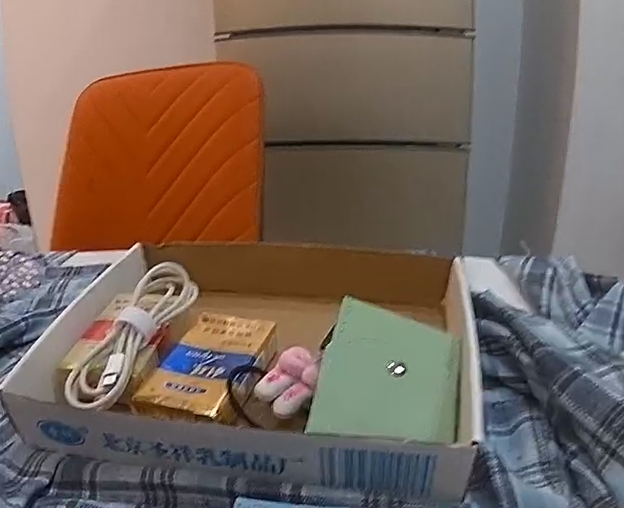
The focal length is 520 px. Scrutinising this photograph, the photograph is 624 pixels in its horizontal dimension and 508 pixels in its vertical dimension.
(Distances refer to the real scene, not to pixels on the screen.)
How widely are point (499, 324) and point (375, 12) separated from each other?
2.711 ft

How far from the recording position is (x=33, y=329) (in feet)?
1.16

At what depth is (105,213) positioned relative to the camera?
0.72m

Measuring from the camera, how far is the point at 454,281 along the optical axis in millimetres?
329

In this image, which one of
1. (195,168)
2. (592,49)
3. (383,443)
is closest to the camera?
(383,443)

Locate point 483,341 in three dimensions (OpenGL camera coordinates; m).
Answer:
(0.108, -0.052, -0.307)

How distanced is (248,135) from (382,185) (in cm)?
50.3

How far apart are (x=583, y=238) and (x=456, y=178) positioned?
1.250ft

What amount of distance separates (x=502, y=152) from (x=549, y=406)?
1424 mm

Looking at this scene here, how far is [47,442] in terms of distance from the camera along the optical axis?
232mm

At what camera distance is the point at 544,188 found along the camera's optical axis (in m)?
1.22

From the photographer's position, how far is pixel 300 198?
1102 mm

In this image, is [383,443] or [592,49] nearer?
[383,443]

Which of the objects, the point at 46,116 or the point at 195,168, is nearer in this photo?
the point at 195,168

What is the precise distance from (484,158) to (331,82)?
2.394ft

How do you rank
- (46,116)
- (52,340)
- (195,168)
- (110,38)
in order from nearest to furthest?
1. (52,340)
2. (195,168)
3. (110,38)
4. (46,116)

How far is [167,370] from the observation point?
0.27 meters

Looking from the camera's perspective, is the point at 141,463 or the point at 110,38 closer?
the point at 141,463

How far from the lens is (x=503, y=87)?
4.744ft

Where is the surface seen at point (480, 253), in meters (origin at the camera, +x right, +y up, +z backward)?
(0.553, 0.016, -1.647)

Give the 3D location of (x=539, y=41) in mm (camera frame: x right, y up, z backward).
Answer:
(593, 607, -1218)

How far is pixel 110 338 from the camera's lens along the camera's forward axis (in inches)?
10.69

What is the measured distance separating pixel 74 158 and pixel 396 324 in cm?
65.0
